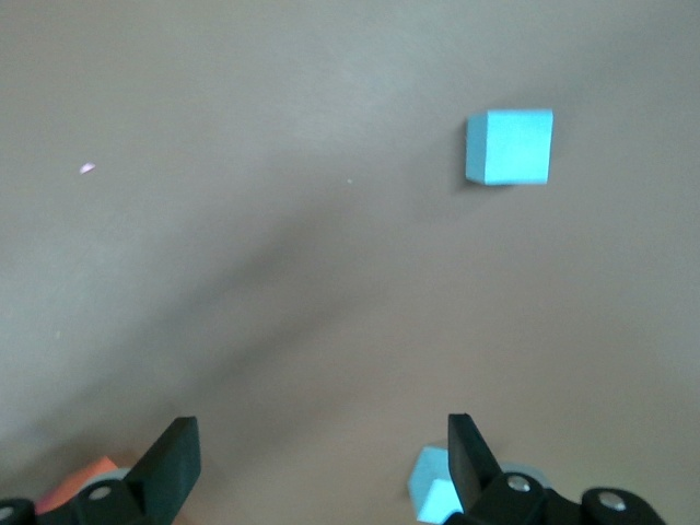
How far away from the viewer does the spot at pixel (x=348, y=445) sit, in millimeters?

Roughly 519 millimeters.

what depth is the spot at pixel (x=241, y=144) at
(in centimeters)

Roughly 41.7 centimeters.

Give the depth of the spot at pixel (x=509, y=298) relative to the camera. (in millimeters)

Roughly 476 millimeters.

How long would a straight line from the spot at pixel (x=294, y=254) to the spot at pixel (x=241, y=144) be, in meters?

Roughly 0.123 meters.

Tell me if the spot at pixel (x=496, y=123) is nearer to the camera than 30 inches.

Yes.

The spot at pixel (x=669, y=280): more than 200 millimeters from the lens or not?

Yes.

